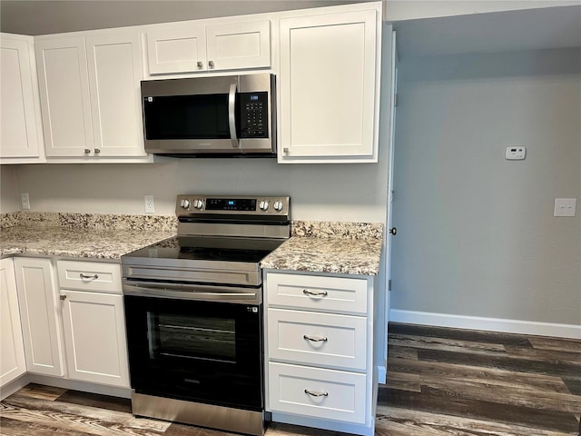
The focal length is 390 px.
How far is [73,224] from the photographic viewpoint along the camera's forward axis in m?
2.80

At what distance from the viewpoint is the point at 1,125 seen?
2352 mm

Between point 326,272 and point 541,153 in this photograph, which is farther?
point 541,153

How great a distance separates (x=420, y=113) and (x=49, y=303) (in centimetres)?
275

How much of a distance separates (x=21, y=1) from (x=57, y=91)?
75cm

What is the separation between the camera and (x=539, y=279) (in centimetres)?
294

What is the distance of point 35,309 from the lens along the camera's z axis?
2242 mm

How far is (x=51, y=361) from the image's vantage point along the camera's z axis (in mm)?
2275

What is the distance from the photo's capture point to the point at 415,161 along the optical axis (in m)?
3.02

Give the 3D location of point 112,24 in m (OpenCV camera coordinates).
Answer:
(-1.17, -1.27, 2.60)

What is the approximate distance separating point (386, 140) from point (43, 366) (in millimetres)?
2375

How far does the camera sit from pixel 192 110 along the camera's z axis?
213 cm

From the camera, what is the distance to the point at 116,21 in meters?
2.57

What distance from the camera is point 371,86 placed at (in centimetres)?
194

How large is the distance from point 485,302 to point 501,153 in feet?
3.72

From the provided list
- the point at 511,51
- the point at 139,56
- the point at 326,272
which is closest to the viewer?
the point at 326,272

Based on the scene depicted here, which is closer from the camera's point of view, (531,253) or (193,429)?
(193,429)

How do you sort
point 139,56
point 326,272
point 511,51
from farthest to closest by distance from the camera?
point 511,51 > point 139,56 > point 326,272

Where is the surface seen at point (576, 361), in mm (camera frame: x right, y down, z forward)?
(1907, 961, 2633)

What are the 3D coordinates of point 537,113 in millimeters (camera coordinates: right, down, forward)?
(1732, -734, 2760)

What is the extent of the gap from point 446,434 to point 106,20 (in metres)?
3.16

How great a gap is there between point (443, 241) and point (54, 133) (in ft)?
9.18

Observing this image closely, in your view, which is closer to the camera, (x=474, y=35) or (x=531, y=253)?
(x=474, y=35)
